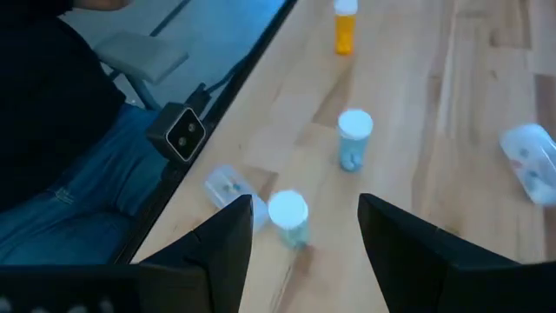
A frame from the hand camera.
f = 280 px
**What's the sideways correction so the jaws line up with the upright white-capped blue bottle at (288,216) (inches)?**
left by 0.3

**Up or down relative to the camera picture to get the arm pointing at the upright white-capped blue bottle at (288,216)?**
down

